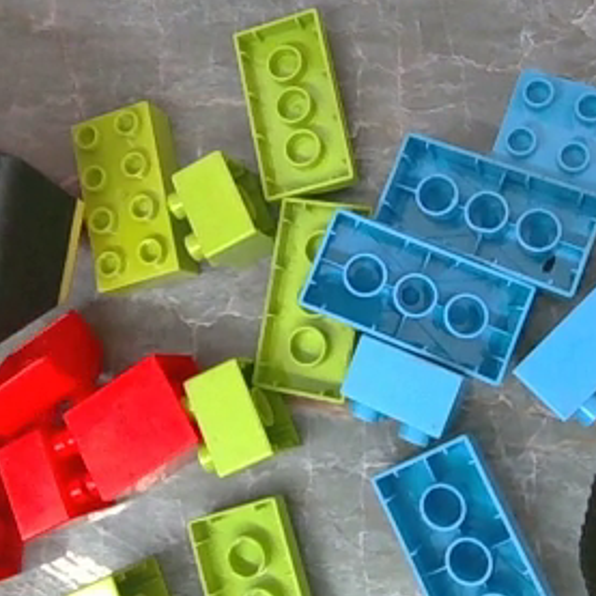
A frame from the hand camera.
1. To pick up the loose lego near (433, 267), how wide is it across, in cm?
3.2 cm
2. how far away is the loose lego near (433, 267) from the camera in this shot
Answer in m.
0.256 m
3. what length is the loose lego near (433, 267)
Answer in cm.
6.5 cm
